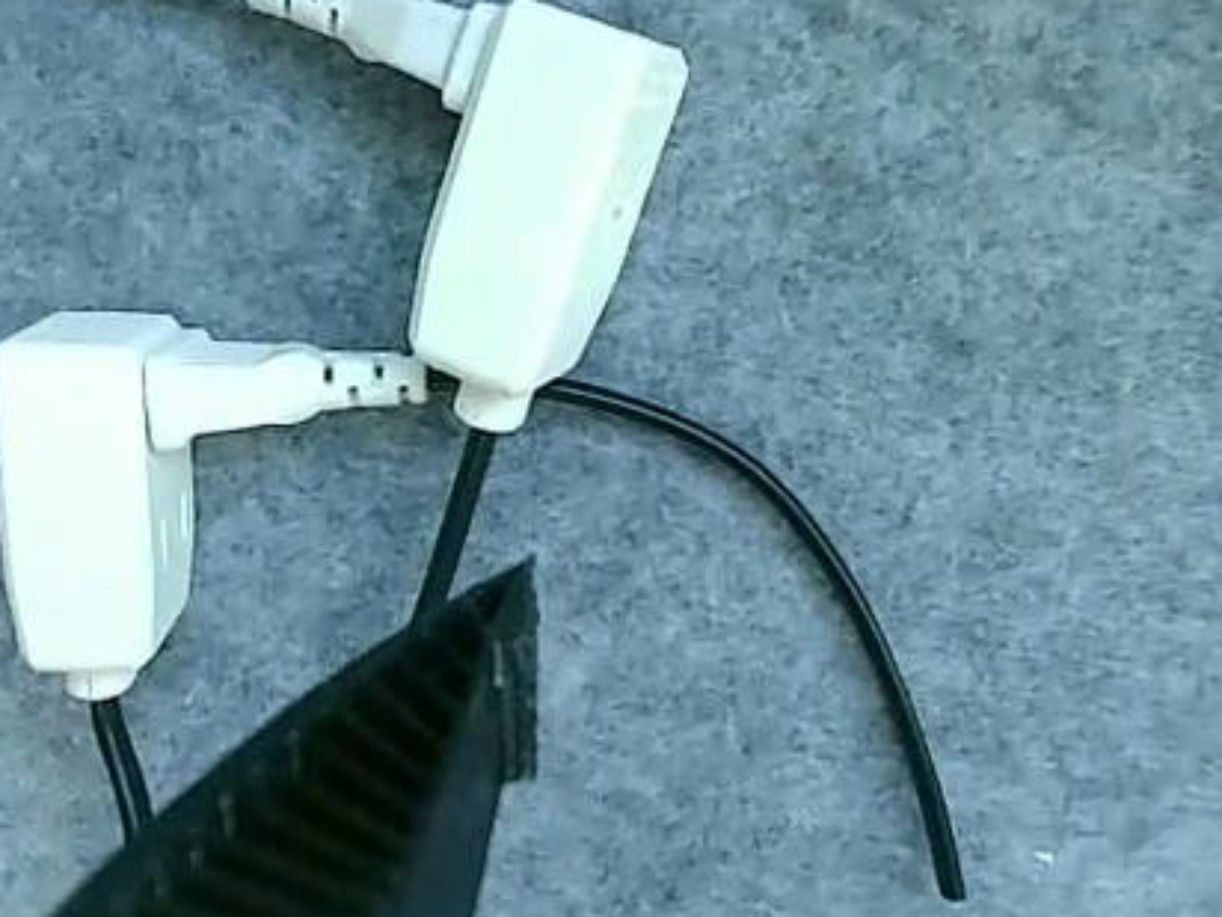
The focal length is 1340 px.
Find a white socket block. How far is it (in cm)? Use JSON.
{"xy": [570, 111], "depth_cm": 16.2}
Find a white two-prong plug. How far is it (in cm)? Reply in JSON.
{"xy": [105, 396], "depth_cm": 18.0}
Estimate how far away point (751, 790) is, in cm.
21.4
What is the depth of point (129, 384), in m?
0.180
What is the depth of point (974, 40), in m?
0.183
